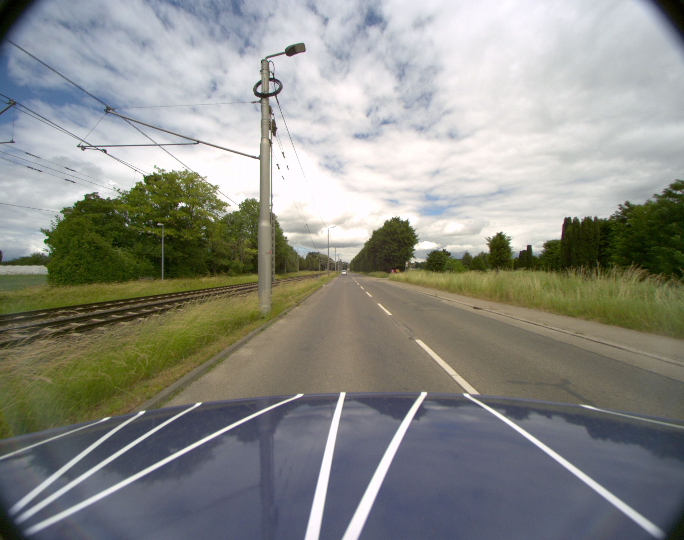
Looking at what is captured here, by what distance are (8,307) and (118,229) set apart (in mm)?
18570

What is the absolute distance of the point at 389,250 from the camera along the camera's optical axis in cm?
5113

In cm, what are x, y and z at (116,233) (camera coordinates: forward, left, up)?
(2544, 2405, 417)

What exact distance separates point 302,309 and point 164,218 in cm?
2797

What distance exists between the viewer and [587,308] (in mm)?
7318

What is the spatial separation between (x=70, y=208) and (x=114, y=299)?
19132 mm

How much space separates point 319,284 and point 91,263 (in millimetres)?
19196

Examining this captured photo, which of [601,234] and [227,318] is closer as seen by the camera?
[227,318]

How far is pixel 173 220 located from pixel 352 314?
30648 millimetres

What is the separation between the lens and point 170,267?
3069 cm

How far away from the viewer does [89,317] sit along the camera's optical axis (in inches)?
357

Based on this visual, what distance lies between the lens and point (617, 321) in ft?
21.0

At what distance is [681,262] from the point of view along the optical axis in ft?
27.2

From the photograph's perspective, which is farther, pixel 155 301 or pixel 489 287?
pixel 155 301

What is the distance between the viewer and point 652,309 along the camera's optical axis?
5921 mm

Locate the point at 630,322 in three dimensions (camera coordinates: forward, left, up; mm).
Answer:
(6057, -7236, -1255)

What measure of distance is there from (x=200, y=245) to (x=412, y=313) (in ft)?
117

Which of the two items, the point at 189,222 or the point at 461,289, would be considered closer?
the point at 461,289

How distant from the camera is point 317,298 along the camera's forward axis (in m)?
14.4

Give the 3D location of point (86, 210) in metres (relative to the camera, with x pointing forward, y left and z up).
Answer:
(25.72, 27.47, 6.70)

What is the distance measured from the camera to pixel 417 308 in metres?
10.3

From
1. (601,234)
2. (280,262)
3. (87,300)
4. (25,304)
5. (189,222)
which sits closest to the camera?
(25,304)

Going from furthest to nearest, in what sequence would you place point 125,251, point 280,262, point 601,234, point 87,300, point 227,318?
1. point 280,262
2. point 125,251
3. point 601,234
4. point 87,300
5. point 227,318
